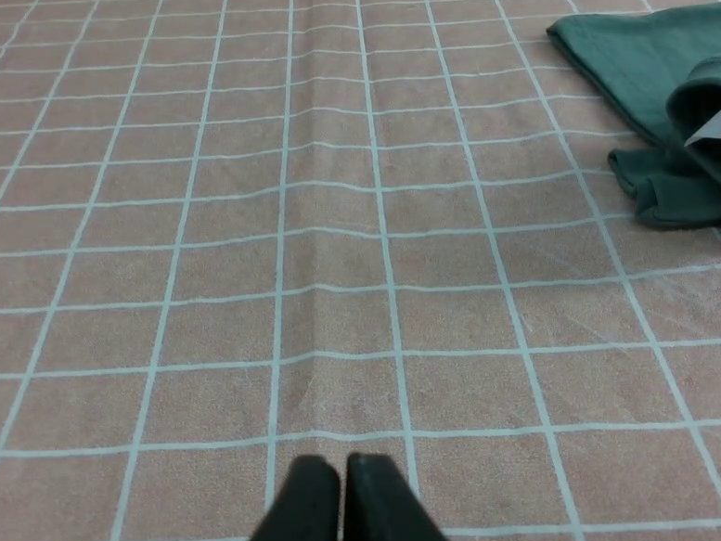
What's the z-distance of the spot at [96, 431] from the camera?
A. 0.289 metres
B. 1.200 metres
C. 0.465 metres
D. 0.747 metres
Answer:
A.
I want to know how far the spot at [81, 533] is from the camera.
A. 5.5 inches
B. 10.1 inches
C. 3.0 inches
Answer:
B.
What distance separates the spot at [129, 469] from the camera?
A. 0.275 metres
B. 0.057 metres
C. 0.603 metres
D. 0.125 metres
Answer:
A.
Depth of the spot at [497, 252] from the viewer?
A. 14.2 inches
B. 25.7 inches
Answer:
A.
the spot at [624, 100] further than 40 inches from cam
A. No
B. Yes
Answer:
A.
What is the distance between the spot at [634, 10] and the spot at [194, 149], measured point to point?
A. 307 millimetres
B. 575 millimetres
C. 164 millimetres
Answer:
A.
